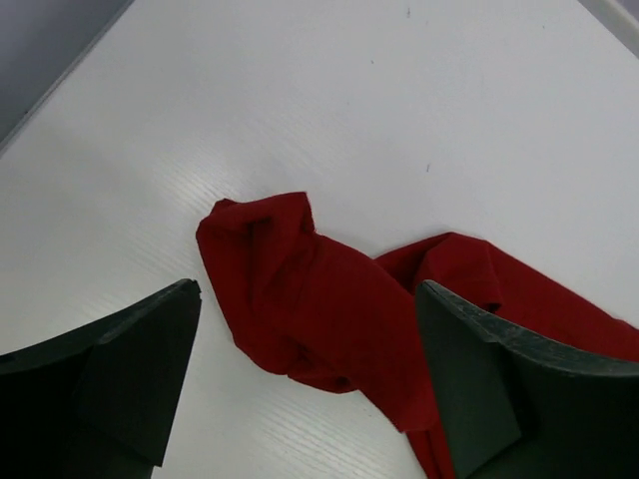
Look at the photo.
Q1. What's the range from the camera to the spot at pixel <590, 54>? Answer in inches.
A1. approximately 15.7 in

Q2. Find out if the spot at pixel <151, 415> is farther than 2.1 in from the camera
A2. yes

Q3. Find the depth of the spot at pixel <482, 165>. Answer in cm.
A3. approximately 36.9 cm

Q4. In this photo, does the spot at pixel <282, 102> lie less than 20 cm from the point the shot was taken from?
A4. no

